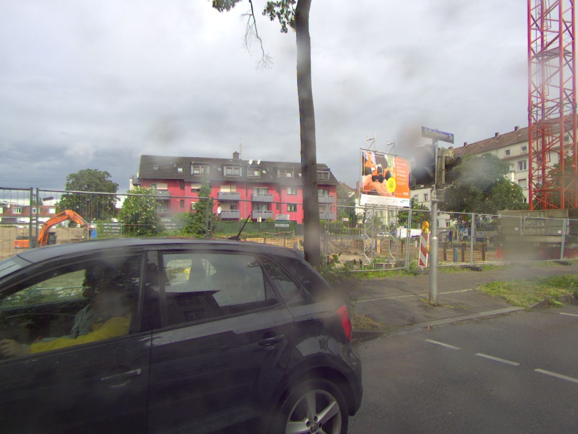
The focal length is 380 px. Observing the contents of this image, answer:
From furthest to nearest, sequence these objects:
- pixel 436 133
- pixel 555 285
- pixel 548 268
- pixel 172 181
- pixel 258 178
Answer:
pixel 258 178, pixel 172 181, pixel 548 268, pixel 555 285, pixel 436 133

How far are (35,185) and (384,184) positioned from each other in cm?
1239

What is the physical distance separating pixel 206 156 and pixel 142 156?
11.0 metres

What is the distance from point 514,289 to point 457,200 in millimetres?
41747

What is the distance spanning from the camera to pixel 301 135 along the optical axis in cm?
631

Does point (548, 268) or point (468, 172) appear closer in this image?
point (548, 268)

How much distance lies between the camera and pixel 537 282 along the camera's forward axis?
32.9ft

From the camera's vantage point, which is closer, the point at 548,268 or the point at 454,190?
the point at 548,268

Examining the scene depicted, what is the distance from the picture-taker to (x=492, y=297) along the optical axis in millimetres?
8916

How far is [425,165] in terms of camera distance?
7.91 m

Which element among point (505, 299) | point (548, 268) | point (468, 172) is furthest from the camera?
point (468, 172)

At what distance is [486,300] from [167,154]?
62.7m

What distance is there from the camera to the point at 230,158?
68077 mm

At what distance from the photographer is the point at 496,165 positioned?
4507 cm

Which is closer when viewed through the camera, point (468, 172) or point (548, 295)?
point (548, 295)

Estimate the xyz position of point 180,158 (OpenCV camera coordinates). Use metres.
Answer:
(-18.71, -9.67, 64.77)

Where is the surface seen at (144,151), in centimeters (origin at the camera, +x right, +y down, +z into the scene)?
(-2463, -1068, 6386)

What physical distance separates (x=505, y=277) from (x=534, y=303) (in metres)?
2.36

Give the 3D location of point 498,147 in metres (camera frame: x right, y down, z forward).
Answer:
(37.77, -11.99, 73.32)

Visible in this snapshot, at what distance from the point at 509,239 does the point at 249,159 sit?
48.0 meters

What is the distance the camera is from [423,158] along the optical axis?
7988mm

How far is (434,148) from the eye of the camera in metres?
7.89

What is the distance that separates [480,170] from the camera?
44.4m
